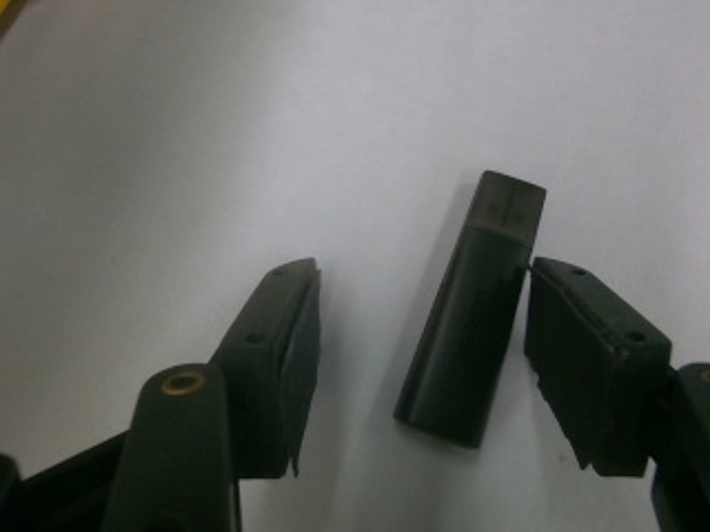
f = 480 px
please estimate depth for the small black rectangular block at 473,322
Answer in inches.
It's roughly 4.0 in from the lens.
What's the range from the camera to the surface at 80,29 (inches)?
Roughly 5.3 in from the viewpoint.
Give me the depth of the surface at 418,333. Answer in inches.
It's about 4.3 in away.
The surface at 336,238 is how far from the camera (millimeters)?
117 mm.
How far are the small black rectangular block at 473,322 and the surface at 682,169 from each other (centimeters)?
It's about 7.4 cm.
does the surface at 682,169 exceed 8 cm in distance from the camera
Yes
